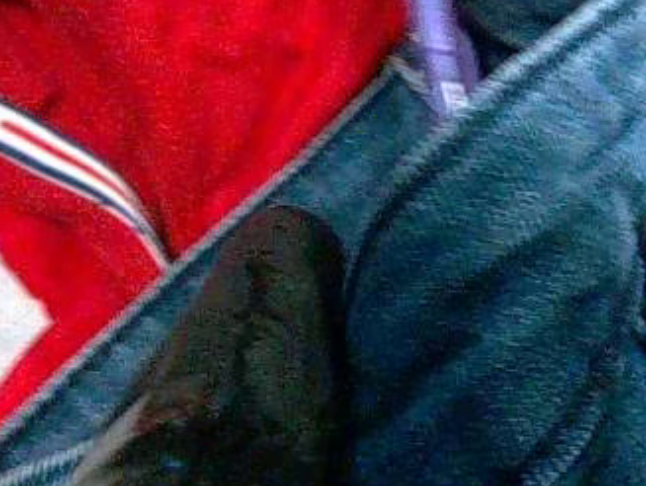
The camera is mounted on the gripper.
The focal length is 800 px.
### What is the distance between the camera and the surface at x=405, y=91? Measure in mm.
Approximately 184 mm.

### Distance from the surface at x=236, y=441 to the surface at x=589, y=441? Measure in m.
I get 0.039 m.

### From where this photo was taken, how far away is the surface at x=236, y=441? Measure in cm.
I'd say 6.3 cm.

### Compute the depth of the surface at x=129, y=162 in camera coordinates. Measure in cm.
I'd say 16.2 cm.

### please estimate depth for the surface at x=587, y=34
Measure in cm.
It's roughly 7.5 cm from the lens.

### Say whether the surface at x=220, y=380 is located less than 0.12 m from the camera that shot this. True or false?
true

